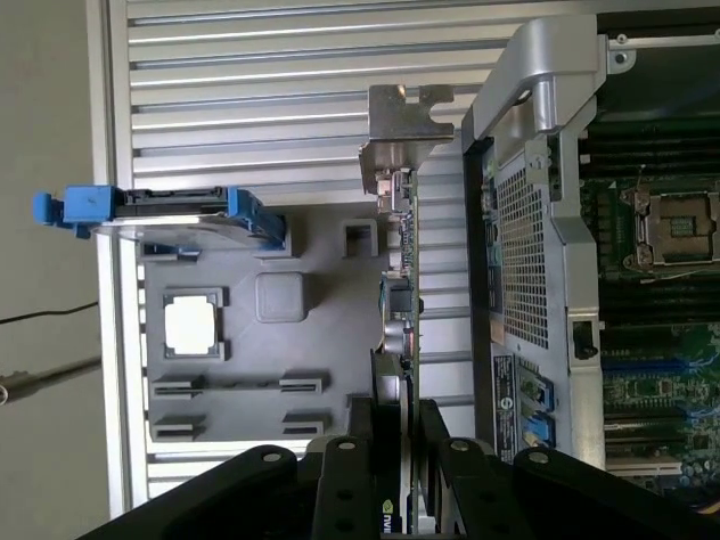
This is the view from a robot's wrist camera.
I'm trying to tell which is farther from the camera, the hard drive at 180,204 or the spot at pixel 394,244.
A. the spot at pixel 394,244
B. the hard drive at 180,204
A
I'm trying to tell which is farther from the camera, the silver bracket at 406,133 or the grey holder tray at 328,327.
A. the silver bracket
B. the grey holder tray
B
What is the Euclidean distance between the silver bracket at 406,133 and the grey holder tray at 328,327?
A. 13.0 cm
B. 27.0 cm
B
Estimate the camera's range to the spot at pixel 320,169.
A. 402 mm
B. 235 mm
A
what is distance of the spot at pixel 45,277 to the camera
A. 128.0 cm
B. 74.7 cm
A
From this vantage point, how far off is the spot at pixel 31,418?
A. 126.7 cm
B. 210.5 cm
A
